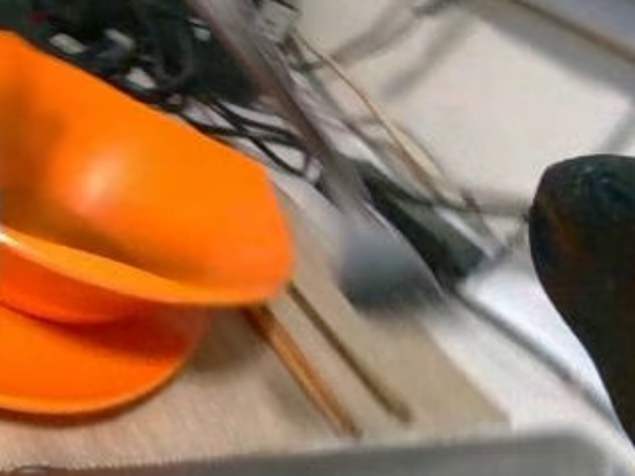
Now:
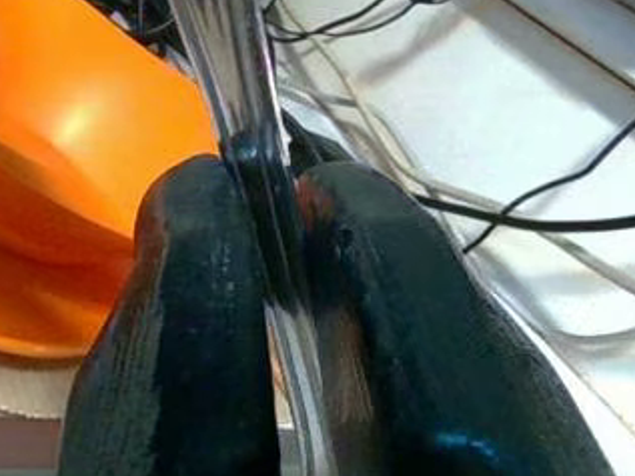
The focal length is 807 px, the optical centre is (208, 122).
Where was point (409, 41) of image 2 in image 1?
[425, 51]
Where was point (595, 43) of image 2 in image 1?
[601, 27]
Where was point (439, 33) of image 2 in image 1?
[452, 39]
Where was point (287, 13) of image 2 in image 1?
[304, 43]
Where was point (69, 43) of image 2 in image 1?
[81, 116]
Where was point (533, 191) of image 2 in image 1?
hidden
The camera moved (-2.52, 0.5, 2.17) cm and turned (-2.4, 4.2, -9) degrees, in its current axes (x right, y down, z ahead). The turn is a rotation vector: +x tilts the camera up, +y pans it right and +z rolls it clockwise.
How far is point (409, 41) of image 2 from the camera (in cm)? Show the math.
Match in image 1: (425, 51)
Lens distortion: small
With the camera's turn undone = (425, 51) rotated by (2.4, -4.2, 9) degrees = (374, 48)
Shift in x = 374 − 409 = -35 px
Pixels from centre = 374 − 208 = 166 px
Depth = (focal length × move right − pixels from centre × move ahead) ÷ shift = (807 × (-2.52) − 166 × 2.17) ÷ (-35) = (-2033.64 − 360.22) ÷ (-35) = -2393.86 ÷ (-35) = 68.4 cm
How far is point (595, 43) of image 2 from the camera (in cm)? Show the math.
Match in image 1: (601, 27)
Lens distortion: small
With the camera's turn undone = (601, 27) rotated by (2.4, -4.2, 9) degrees = (544, 53)
Shift in x = 544 − 595 = -51 px
Pixels from centre = 544 − 208 = 336 px
Depth = (focal length × move right − pixels from centre × move ahead) ÷ shift = (807 × (-2.52) − 336 × 2.17) ÷ (-51) = (-2033.64 − 729.12) ÷ (-51) = -2762.76 ÷ (-51) = 54.2 cm
